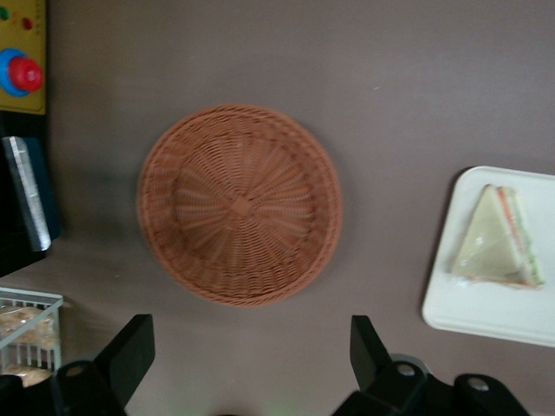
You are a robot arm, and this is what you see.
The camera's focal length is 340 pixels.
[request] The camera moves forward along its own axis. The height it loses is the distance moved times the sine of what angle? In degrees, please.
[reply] 76
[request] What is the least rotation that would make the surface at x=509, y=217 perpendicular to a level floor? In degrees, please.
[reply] 90
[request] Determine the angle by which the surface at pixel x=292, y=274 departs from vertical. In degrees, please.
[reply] 37
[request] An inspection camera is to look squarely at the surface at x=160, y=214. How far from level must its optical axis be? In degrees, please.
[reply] 29
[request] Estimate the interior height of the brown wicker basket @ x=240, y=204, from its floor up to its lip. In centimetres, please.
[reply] 4.2
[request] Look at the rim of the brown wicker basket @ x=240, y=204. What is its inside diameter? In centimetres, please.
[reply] 27.5
